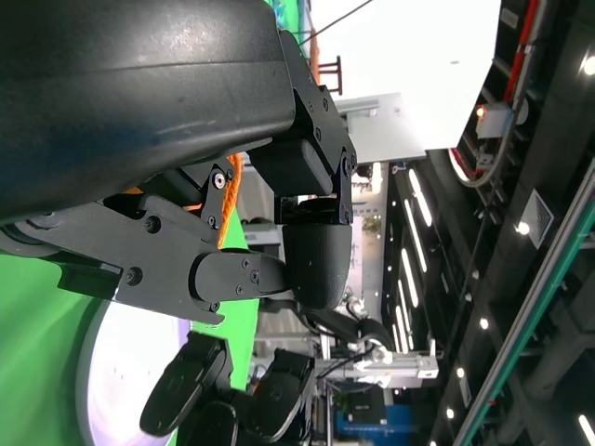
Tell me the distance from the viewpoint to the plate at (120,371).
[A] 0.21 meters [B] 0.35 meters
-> [B] 0.35 meters
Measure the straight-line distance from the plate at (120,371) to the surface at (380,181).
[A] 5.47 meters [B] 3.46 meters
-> [A] 5.47 meters
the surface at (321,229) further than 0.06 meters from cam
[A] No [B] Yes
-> [B] Yes
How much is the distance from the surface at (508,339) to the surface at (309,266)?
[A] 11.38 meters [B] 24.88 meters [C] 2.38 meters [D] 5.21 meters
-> [D] 5.21 meters
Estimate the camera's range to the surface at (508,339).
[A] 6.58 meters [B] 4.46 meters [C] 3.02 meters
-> [B] 4.46 meters
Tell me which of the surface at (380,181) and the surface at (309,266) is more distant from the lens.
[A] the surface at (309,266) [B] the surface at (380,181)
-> [B] the surface at (380,181)
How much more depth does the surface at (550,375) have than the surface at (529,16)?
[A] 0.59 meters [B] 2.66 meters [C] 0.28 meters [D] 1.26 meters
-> [A] 0.59 meters
